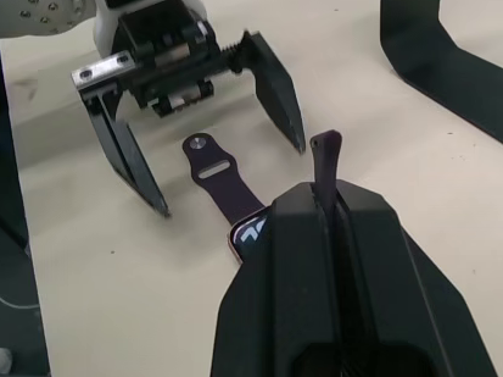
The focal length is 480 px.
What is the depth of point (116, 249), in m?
0.24
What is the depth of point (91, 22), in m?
0.47
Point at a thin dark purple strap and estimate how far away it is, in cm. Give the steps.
Location: (235, 199)
Endpoints: (202, 187), (237, 164)
Size in pixels = √((237 − 202)² + (187 − 164)²) = 42 px
True size ≈ 2.3 cm
Depth = focal length × true size ÷ size in pixels = 480 × 2.3 ÷ 42 = 26.3 cm
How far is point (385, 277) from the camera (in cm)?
6.6
